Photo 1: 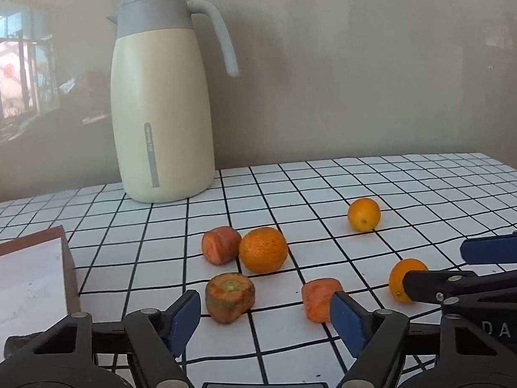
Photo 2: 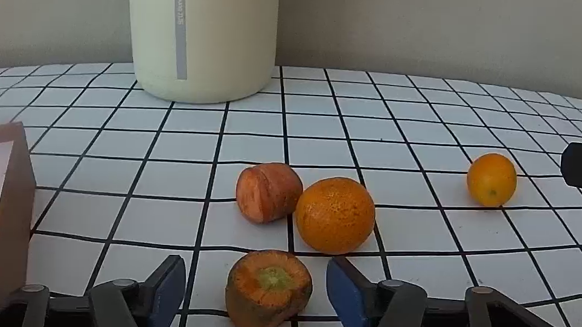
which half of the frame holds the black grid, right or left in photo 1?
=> Left
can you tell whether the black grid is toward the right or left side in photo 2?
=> Left
